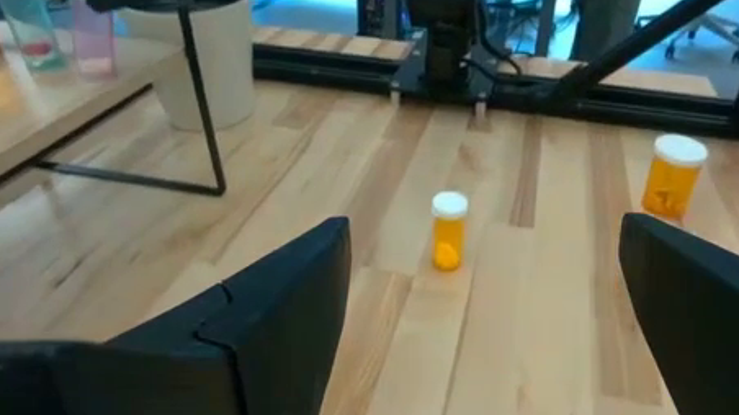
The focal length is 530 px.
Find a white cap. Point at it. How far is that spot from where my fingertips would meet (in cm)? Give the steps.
Where the fingertips would meet: pixel (486, 239), depth ≈ 11.0 cm
White cap: pixel (677, 149), depth ≈ 46.7 cm
Ahead = object depth - fingertip depth = 46.7 - 11.0 = 35.7 cm
Right of the fingertips ≈ 20.3 cm
Down from the fingertips ≈ -1.7 cm
Straight-line distance = sqrt(ahead^2 + right^2 + down^2) = sqrt(35.7^2 + 20.3^2 + (-1.7)^2) = 41.1 cm
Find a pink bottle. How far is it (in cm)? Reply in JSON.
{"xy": [92, 25], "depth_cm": 34.4}
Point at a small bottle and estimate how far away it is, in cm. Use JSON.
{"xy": [448, 201], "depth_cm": 39.9}
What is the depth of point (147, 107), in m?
0.63
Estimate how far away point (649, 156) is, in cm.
58.1
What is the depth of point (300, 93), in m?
0.68
